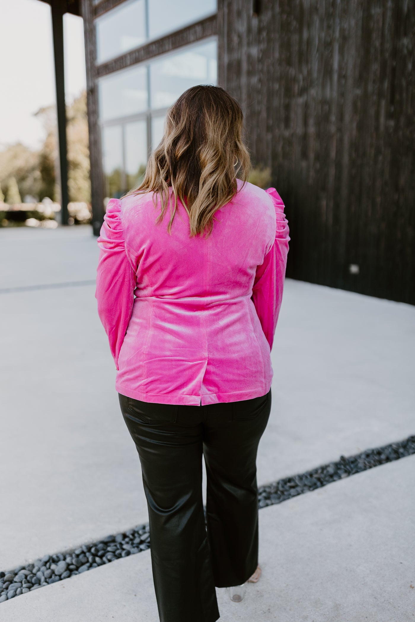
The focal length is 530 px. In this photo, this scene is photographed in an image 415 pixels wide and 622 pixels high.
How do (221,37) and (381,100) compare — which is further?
(221,37)

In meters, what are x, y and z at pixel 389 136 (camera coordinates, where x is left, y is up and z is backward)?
(-1.98, 1.90, -5.72)

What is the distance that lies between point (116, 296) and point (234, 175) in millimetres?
404

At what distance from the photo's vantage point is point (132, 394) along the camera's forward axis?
1.27 metres

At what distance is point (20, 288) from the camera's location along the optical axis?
21.9ft

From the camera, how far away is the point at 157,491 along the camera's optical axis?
130cm

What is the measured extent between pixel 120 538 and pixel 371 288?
492 cm

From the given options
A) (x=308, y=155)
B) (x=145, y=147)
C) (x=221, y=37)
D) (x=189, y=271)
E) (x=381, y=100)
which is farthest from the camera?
(x=145, y=147)

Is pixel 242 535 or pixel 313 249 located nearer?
pixel 242 535

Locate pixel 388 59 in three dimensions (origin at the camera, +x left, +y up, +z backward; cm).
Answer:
(-192, 268, -561)

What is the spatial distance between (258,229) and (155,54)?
10.2 metres

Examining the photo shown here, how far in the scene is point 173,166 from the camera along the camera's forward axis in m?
1.18

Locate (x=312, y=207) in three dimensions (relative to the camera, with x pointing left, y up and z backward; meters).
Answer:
(-1.38, 1.36, -6.91)

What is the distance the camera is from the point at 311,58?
6.55 metres

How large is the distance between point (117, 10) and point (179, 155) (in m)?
12.0

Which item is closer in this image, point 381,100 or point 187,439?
point 187,439

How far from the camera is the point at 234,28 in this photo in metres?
7.82

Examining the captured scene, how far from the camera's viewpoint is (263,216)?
4.08 feet

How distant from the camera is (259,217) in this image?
1.24 metres

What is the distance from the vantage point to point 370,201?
6055 millimetres

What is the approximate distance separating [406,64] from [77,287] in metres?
4.56

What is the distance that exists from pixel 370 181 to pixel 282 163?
1.65 metres

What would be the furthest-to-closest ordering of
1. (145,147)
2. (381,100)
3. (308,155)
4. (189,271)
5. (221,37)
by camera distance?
1. (145,147)
2. (221,37)
3. (308,155)
4. (381,100)
5. (189,271)
